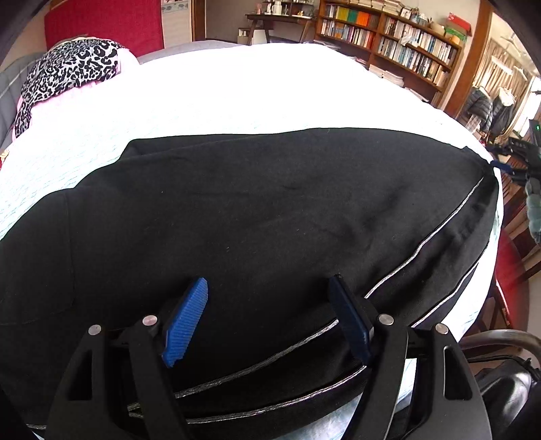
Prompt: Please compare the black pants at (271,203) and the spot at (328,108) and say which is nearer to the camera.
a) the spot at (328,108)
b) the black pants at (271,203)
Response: b

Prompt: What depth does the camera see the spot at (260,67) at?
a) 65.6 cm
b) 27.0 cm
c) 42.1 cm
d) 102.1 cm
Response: c

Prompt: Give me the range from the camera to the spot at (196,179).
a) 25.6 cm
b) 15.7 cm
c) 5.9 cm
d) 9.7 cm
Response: b

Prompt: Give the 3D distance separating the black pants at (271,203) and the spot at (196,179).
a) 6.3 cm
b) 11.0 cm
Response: a

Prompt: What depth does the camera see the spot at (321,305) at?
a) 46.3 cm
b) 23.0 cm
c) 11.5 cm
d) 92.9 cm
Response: c

